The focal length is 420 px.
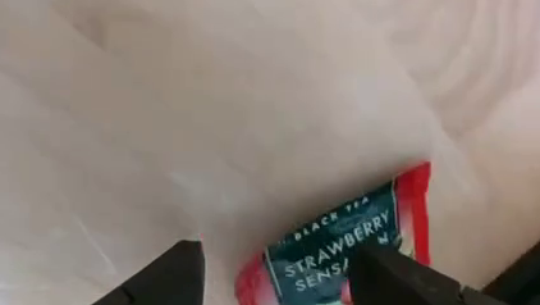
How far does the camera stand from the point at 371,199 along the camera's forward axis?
0.124 metres

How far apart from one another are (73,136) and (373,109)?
2.97 inches

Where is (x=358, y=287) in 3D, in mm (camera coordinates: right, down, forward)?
(21, 32, 96)

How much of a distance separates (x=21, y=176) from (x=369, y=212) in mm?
93

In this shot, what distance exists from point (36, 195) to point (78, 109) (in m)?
0.023

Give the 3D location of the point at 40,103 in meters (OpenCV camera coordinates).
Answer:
(-0.048, -0.010, 0.083)

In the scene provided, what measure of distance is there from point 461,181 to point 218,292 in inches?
3.37

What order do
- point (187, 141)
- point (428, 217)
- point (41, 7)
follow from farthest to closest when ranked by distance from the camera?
point (428, 217) → point (187, 141) → point (41, 7)

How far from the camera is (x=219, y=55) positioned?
0.093 metres

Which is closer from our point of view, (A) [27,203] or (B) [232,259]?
(A) [27,203]

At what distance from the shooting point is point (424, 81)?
0.116 meters

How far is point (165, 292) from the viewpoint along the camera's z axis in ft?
0.225

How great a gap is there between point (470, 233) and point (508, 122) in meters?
0.042

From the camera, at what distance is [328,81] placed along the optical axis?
0.106 metres

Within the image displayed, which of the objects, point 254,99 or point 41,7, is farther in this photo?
point 254,99

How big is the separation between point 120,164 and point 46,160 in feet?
0.053

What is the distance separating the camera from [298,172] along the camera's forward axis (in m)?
0.114

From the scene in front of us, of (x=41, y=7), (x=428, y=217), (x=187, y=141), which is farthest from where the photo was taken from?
(x=428, y=217)

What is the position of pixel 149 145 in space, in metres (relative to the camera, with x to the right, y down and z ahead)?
(-0.028, -0.002, 0.095)

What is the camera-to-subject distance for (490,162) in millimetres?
139

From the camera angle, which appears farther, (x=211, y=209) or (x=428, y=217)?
(x=428, y=217)

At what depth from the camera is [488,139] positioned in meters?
0.135

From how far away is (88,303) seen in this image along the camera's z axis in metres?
0.106
